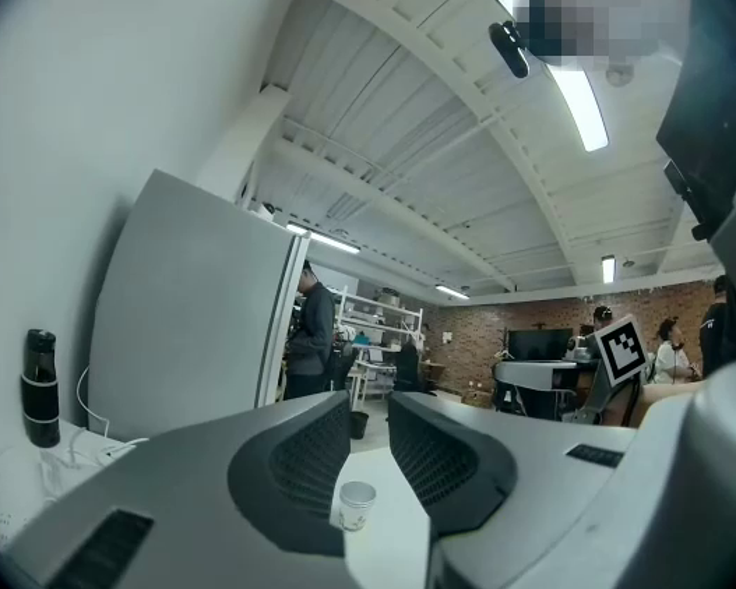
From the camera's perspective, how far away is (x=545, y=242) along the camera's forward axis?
8.769 feet

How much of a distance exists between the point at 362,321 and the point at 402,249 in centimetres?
160.7

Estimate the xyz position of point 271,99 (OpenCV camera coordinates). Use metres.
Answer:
(-0.772, -1.523, 1.199)

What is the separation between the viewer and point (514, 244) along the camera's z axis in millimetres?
2994

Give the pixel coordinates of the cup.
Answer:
(358, 503)

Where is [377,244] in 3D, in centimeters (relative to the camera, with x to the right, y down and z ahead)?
(19.0, -97.3, 404.9)

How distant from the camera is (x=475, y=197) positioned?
7.315 feet

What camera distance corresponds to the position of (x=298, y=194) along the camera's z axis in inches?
110.33

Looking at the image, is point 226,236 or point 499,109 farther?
point 499,109

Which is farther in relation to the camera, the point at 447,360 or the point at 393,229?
the point at 447,360

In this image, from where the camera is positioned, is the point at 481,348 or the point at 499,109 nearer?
the point at 499,109

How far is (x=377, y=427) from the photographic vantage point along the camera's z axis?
2.672 meters

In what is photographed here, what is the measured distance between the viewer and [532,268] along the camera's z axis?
11.938ft

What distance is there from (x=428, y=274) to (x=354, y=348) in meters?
3.286

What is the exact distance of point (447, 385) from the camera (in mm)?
5097

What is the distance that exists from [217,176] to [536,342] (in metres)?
5.185

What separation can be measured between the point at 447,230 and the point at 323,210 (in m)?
1.983

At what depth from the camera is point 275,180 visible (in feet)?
8.350
